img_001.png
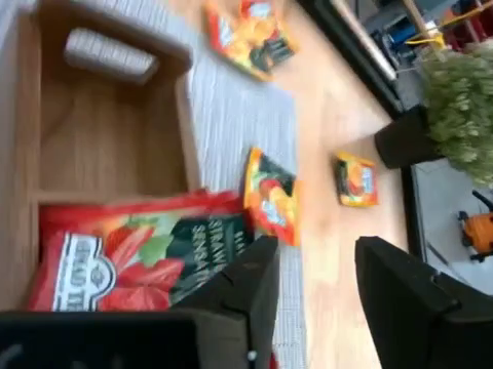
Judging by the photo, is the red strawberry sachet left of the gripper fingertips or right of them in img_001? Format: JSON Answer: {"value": "left"}
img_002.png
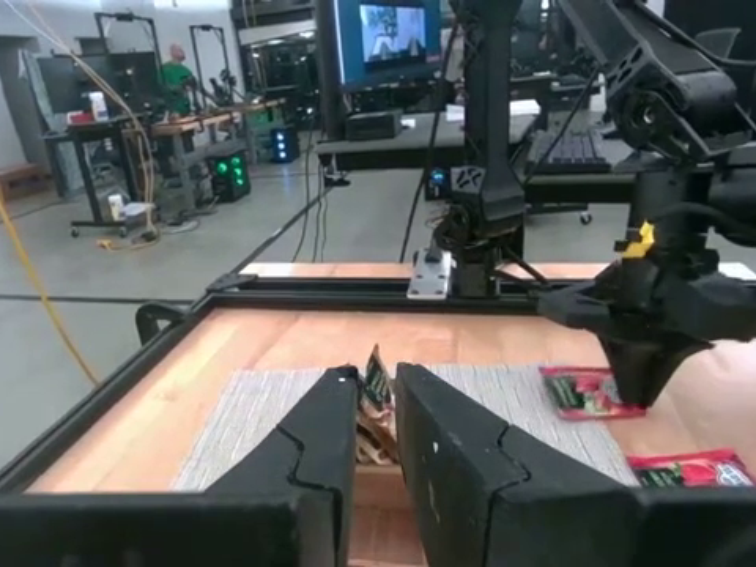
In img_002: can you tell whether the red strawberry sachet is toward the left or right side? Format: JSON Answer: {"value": "right"}
